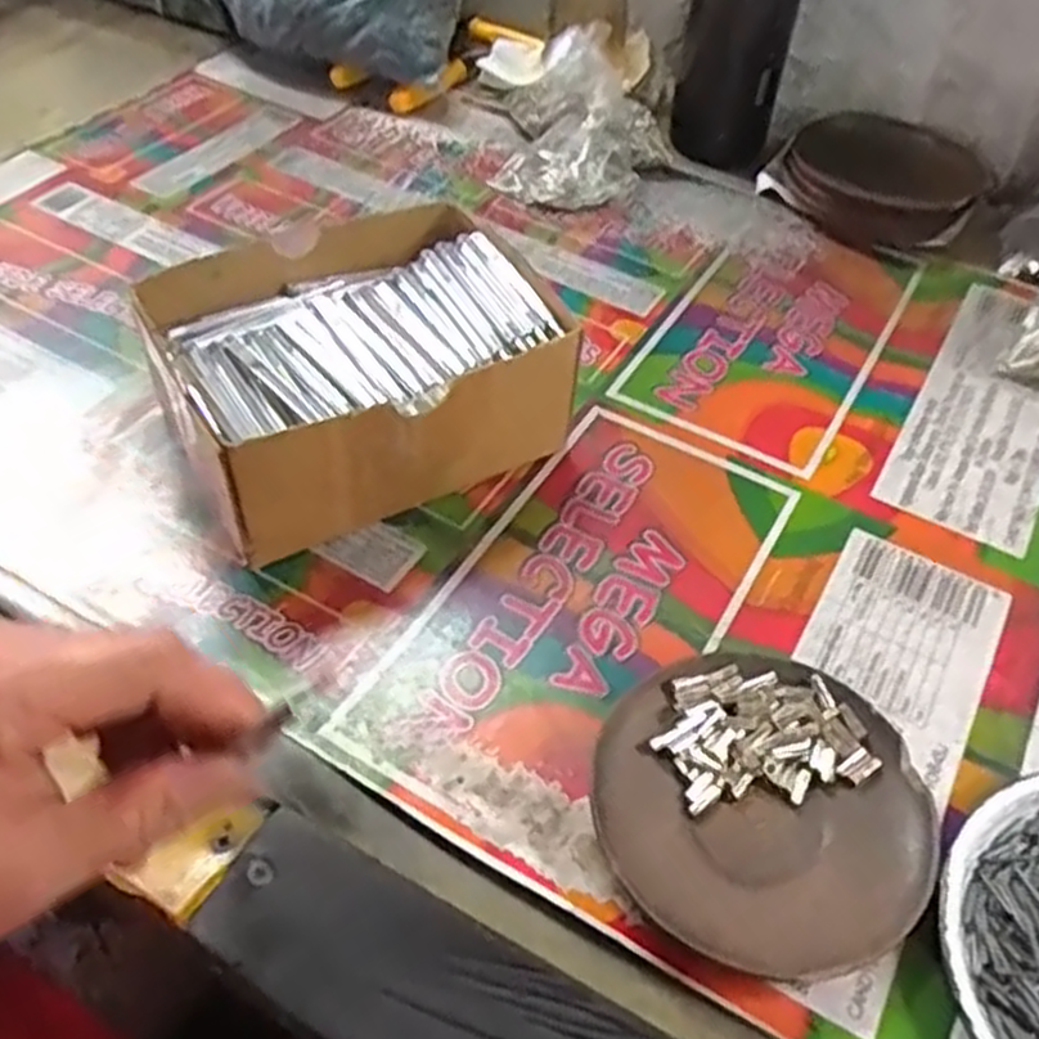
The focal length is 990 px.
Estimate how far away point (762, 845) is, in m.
0.34
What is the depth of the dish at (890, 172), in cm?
61.5
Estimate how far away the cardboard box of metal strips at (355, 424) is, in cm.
43.8
